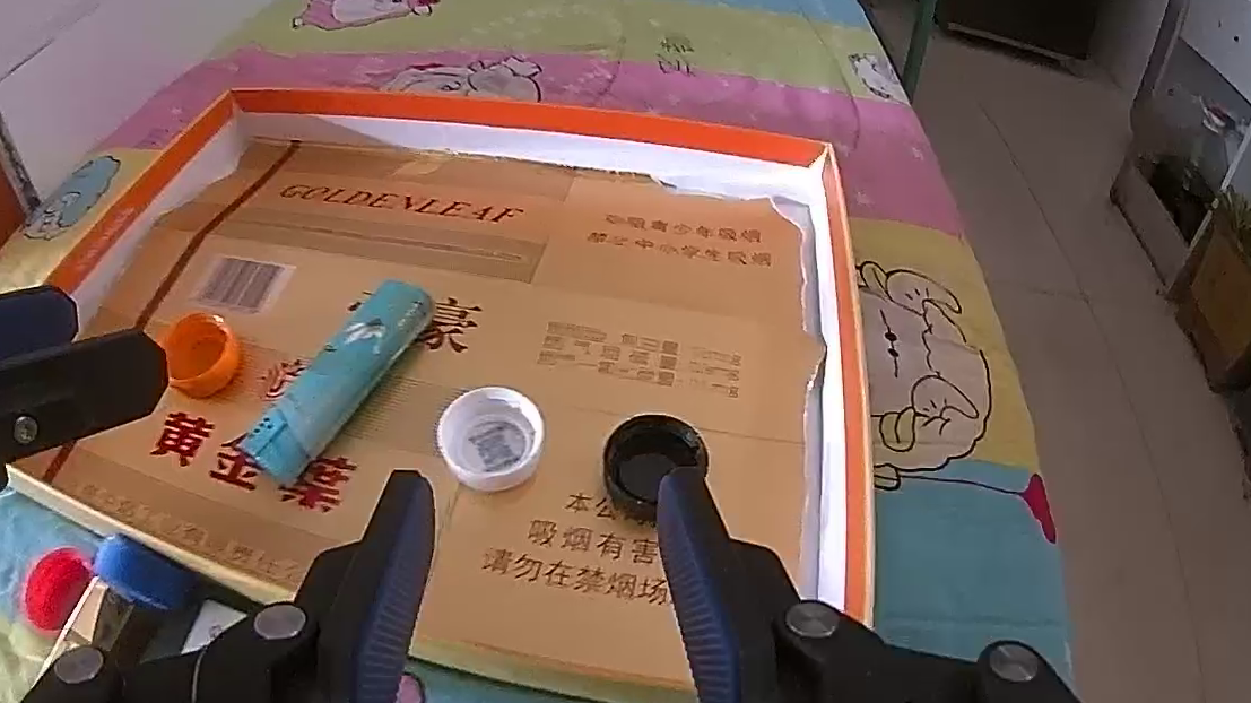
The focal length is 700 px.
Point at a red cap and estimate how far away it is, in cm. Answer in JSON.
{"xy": [55, 588], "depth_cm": 16.4}
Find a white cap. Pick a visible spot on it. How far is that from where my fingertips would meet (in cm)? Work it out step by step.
Where the fingertips would meet: at (556, 498), depth ≈ 12.9 cm
White cap: at (491, 437), depth ≈ 20.8 cm
Ahead = object depth - fingertip depth = 20.8 - 12.9 = 7.9 cm
Right of the fingertips ≈ -1.9 cm
Down from the fingertips ≈ 0.3 cm
Distance = sqrt(ahead^2 + right^2 + down^2) = sqrt(7.9^2 + (-1.9)^2 + 0.3^2) = 8.1 cm
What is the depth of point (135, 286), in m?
0.258
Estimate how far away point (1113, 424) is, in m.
0.808
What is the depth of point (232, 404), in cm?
22.1
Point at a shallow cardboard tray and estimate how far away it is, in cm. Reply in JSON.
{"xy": [849, 333], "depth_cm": 20.9}
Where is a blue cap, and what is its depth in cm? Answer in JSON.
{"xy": [144, 571], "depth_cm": 15.4}
